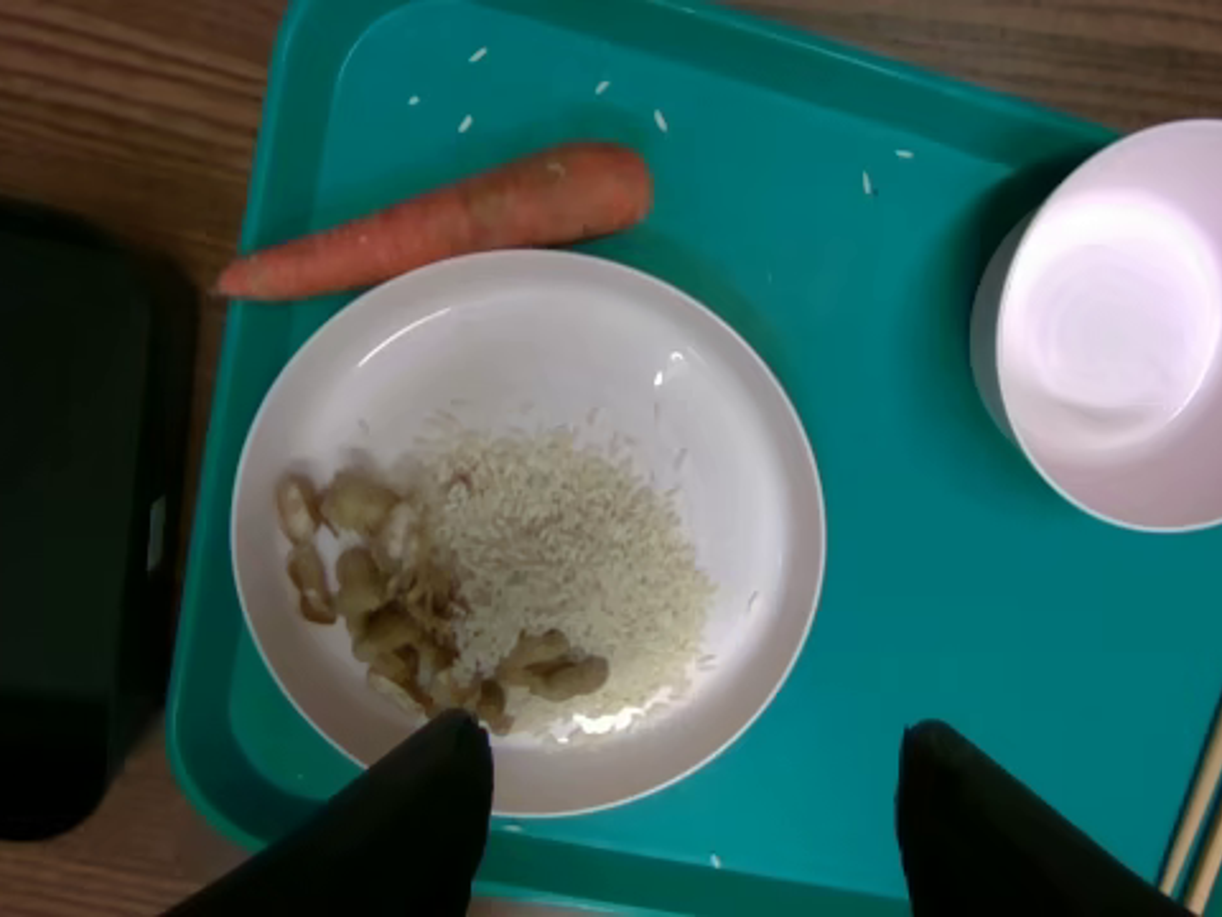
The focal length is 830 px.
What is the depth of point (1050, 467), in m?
0.257
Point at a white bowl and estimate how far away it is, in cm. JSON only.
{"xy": [1172, 309], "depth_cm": 28.4}
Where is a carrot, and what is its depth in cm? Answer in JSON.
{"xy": [568, 194], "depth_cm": 23.6}
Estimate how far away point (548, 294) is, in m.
0.257
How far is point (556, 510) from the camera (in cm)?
26.7
